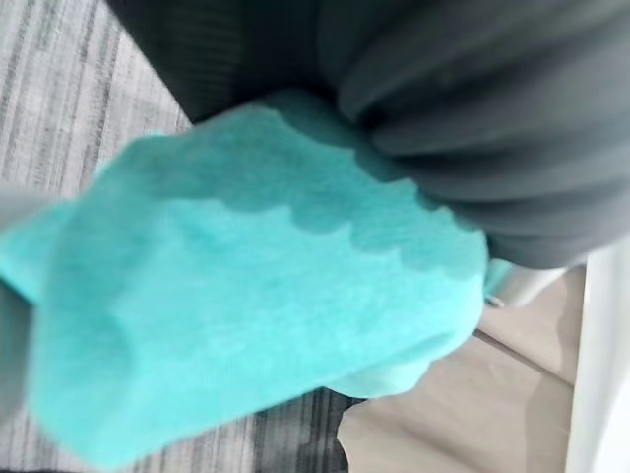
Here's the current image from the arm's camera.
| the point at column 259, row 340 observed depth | 70 mm |
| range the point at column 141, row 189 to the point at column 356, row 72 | 50 mm |
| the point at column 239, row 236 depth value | 65 mm |
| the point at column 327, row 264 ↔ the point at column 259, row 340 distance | 24 mm |
